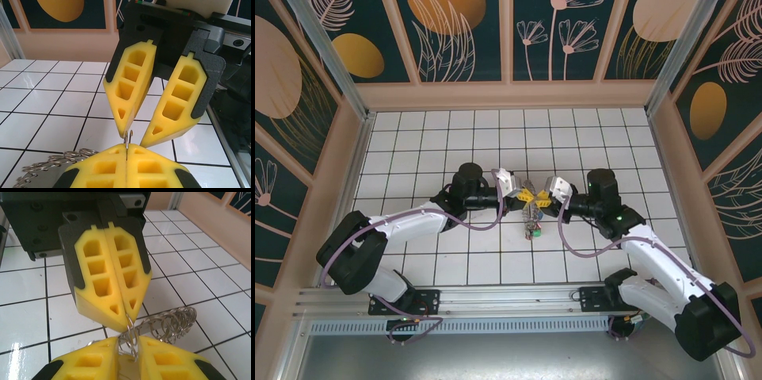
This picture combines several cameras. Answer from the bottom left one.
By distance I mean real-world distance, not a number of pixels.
The spot at pixel (250, 260) and the spot at pixel (135, 287) are 609 millimeters apart.
The spot at pixel (250, 260) is at a depth of 524 millimeters.
The 3D distance between the spot at pixel (216, 267) and the spot at pixel (197, 362) comes to 506 millimeters.
Comparing how far the spot at pixel (216, 267) and the spot at pixel (157, 299) are from the camera, the farther is the spot at pixel (216, 267).
Comparing the spot at pixel (215, 345) with the spot at pixel (135, 287), the object at greater depth is the spot at pixel (215, 345).
distance from the spot at pixel (215, 345) to the spot at pixel (157, 299) is roughly 150 millimeters
